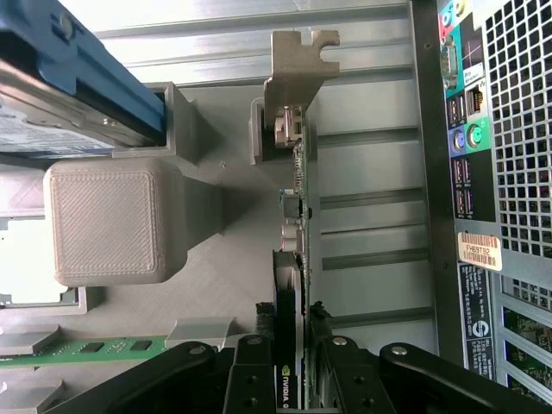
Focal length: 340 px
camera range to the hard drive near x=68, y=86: 0.09 m
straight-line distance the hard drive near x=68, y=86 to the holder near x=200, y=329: 0.15 m
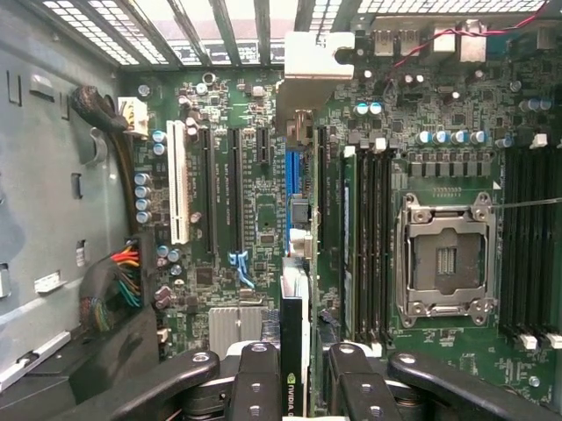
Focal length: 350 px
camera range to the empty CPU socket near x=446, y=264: 0.26 m
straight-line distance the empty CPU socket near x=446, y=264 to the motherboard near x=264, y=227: 0.14 m
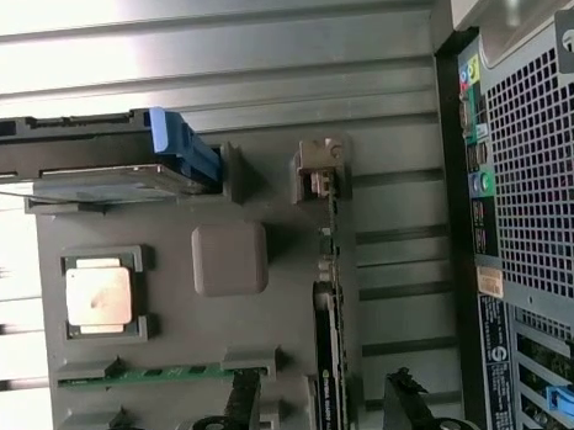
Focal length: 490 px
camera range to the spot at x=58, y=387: 0.30 m
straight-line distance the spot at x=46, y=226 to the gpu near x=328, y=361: 0.21 m
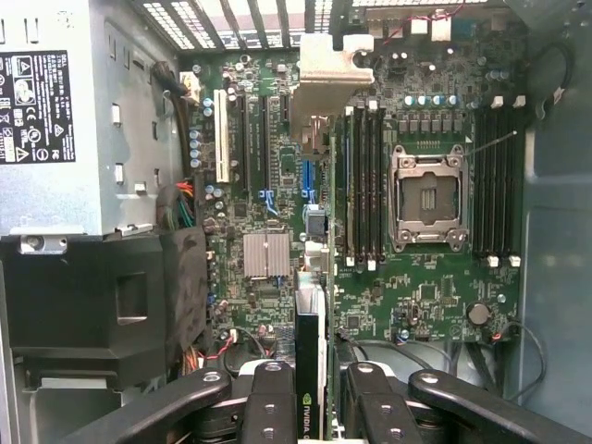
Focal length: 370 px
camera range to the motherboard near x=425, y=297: 0.36 m
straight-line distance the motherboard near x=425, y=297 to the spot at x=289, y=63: 0.26 m
